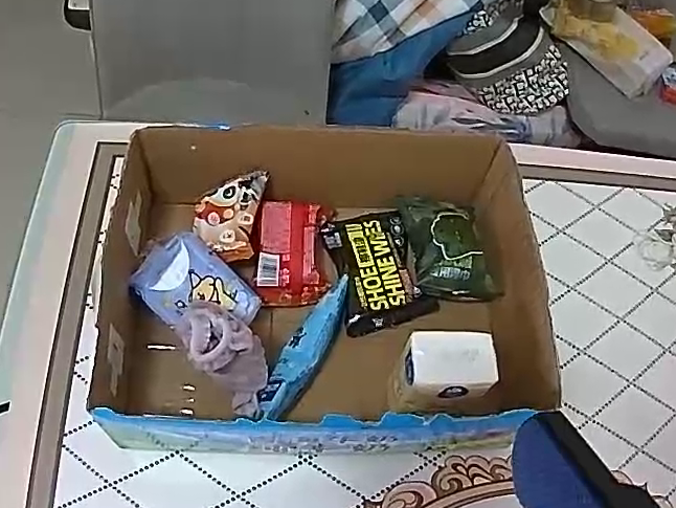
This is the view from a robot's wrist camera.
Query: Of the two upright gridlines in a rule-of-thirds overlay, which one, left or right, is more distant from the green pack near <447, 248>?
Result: left
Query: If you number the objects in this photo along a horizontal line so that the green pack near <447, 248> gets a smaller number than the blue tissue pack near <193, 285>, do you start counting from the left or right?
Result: right
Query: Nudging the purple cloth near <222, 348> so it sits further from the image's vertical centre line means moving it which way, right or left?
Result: left
